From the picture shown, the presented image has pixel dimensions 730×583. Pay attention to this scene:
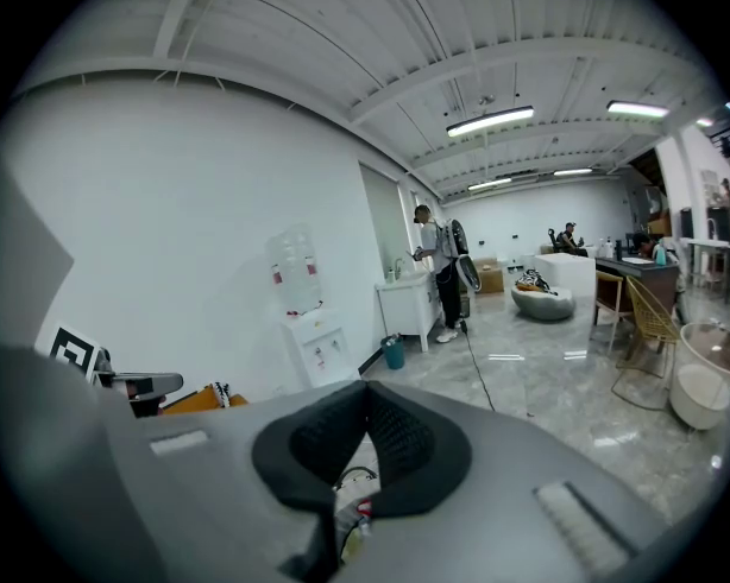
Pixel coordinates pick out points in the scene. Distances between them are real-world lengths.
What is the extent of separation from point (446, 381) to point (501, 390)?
430mm

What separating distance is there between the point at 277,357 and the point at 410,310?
1.320 meters

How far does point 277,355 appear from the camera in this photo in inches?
41.86

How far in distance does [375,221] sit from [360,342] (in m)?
1.560

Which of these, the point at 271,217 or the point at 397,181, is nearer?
the point at 271,217

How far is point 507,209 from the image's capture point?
378.2 centimetres

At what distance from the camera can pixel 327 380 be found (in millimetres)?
938

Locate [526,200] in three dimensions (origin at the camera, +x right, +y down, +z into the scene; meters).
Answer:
(4.187, -2.415, 3.425)

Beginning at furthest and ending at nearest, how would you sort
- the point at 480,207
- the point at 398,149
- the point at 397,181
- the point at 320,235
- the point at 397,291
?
the point at 480,207 > the point at 397,181 > the point at 398,149 > the point at 397,291 > the point at 320,235

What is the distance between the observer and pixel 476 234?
14.375ft

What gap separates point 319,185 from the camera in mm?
1449

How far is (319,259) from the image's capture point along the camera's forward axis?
1.412 metres

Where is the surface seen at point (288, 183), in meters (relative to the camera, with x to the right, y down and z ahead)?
(-0.591, -0.831, 1.207)

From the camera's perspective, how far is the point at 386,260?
7.987 feet

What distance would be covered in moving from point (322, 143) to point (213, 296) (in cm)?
172.0

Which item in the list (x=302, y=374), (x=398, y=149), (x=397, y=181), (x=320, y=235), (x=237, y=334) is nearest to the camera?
(x=237, y=334)

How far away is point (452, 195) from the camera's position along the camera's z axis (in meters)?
4.448

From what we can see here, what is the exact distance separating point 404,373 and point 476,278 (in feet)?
4.402

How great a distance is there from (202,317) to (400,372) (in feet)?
5.153

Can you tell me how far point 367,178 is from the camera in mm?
2295

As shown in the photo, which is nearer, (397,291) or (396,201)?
(397,291)

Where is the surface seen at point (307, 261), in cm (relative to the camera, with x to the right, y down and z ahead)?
(-30.7, -15.8, 93.0)

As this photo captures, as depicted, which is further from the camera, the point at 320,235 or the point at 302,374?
the point at 320,235
